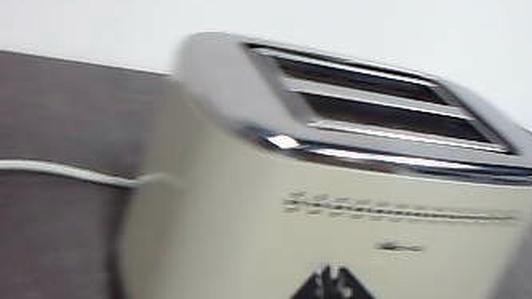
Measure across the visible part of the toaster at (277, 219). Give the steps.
Physical size ≈ 24.4 cm
Edges: (138, 189), (504, 270)
Size in the image = √((504 − 138)² + (270 − 189)²) = 375 px
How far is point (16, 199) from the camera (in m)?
0.543
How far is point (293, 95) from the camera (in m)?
0.414
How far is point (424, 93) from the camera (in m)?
0.540
